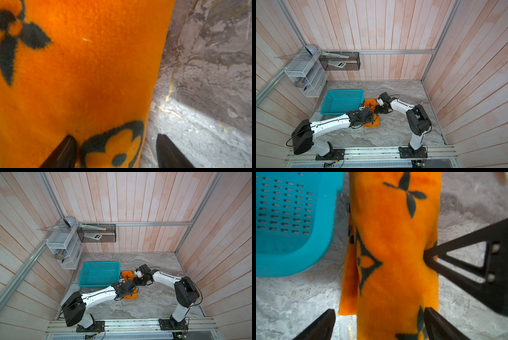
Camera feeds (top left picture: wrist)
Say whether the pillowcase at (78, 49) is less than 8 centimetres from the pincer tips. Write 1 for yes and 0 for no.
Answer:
1
